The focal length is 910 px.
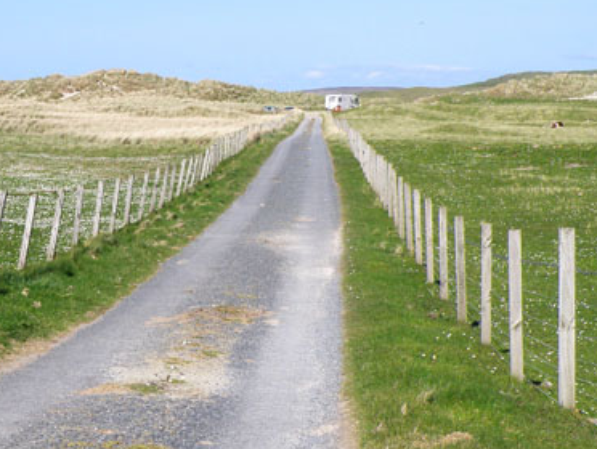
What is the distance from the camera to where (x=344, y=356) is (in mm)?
15575

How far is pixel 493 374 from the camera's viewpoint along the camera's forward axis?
14.3 meters

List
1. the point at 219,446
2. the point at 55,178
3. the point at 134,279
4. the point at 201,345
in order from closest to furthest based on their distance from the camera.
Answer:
the point at 219,446, the point at 201,345, the point at 134,279, the point at 55,178

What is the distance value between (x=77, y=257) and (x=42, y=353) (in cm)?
908

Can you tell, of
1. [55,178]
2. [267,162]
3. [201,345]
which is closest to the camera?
[201,345]

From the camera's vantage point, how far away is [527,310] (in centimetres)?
2220

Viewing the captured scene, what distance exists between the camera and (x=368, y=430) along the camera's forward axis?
11280 millimetres

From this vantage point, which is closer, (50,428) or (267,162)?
(50,428)

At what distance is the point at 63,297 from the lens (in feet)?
63.8

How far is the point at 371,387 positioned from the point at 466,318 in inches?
256

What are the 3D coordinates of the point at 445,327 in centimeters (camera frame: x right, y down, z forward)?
(283, 200, 1785)

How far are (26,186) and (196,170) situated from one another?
10.3m

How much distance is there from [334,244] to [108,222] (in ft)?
29.6

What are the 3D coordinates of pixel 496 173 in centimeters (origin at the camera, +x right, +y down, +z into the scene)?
(1251, -319, 5874)

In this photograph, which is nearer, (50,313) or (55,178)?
(50,313)

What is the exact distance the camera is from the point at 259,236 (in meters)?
32.0

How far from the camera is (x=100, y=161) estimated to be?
71544 millimetres

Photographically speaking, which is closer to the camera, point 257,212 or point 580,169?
point 257,212

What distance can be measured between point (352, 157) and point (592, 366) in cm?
5473

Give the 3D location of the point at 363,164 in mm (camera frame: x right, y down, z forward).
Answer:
(4068, -3783, 57930)

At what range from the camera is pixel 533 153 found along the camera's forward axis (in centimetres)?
6979

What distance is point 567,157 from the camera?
6655 cm

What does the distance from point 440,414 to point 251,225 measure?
78.8 feet
